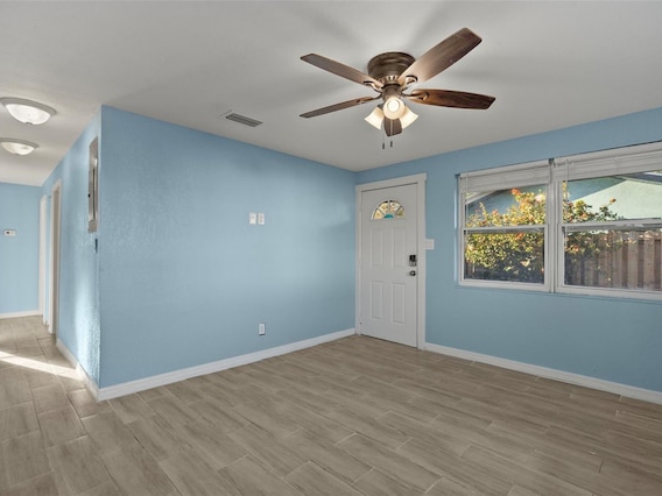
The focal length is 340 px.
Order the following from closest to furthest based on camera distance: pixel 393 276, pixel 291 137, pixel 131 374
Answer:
pixel 131 374 → pixel 291 137 → pixel 393 276

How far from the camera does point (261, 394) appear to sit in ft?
9.93

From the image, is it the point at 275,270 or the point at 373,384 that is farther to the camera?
the point at 275,270

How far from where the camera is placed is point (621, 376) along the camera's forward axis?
9.72 feet

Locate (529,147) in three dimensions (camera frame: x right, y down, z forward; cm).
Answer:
(211, -107, 353)

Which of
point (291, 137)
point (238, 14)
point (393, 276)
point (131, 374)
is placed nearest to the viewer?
point (238, 14)

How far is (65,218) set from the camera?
4.25 metres

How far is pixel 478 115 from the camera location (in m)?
3.01

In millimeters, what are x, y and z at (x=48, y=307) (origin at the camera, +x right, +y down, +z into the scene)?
(-4295, 912, 5265)

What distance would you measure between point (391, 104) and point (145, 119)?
7.70 ft

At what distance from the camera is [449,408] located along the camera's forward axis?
275 cm

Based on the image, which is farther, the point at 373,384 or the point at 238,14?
the point at 373,384

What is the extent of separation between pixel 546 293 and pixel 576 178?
3.89 feet

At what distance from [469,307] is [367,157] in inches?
89.4

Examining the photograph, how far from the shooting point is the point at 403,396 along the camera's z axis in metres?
2.97

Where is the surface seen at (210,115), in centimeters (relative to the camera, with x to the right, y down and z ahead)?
(-109, -120, 311)

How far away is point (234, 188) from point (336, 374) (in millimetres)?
2287

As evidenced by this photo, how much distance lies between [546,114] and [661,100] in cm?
82

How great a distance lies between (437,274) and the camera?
425 centimetres

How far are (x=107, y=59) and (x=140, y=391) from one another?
264cm

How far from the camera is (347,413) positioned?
2.67m

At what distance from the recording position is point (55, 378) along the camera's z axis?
134 inches

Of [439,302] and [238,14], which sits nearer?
[238,14]
